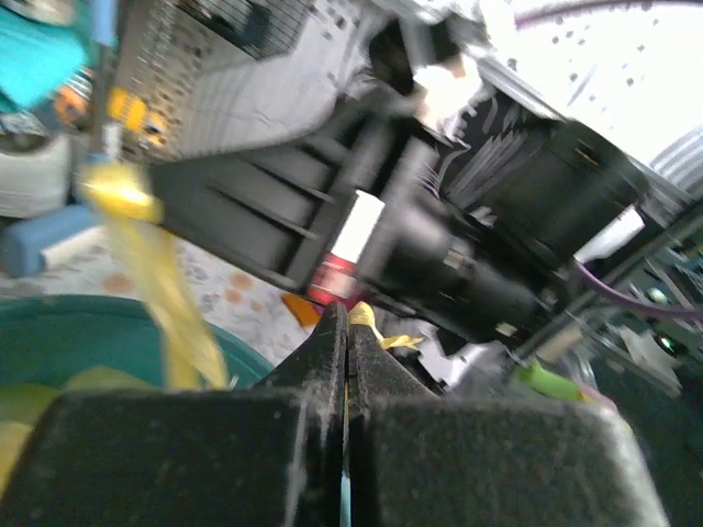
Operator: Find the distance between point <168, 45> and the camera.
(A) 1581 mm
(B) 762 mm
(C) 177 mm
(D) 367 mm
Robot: (B) 762 mm
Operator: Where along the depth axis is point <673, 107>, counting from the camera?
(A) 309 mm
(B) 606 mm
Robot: (B) 606 mm
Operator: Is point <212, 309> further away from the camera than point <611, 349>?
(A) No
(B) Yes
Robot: (A) No
